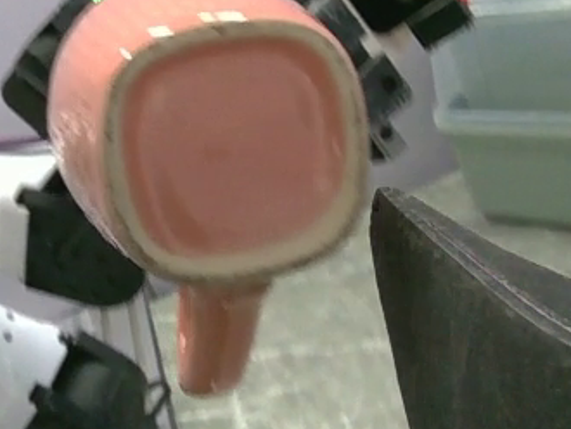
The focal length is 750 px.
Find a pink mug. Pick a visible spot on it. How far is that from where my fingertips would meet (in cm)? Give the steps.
Where the fingertips would meet: at (147, 203), depth ≈ 14.9 cm
Pink mug: at (206, 111), depth ≈ 11.6 cm
Forward = object depth − fingertip depth = 11.6 − 14.9 = -3.3 cm
Right of the fingertips ≈ 1.0 cm
Down from the fingertips ≈ -1.8 cm
Straight-line distance = √(forward² + right² + down²) = √((-3.3)² + 1.0² + (-1.8)²) = 3.9 cm
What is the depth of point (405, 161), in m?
0.790
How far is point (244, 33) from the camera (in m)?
0.114
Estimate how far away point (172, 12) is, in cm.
11.8
